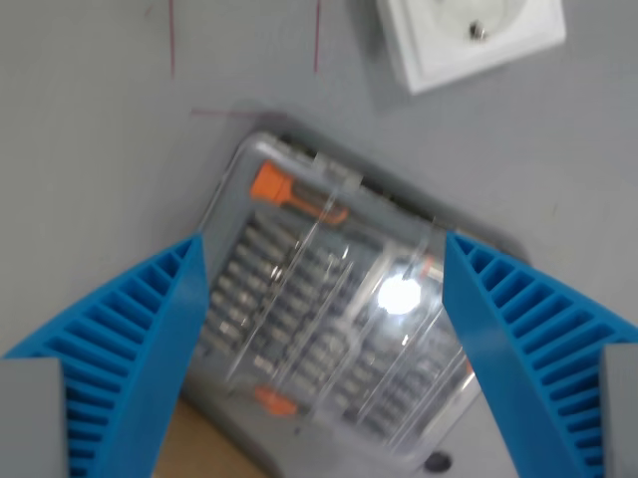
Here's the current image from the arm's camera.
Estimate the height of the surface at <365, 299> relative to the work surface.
1.9 centimeters
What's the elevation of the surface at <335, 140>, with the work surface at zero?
0.0 centimeters
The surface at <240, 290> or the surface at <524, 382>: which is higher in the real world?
The surface at <524, 382>
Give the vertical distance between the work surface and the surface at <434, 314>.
2.0 centimeters
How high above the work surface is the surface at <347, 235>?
1.7 centimeters
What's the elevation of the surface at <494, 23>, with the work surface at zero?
4.2 centimeters
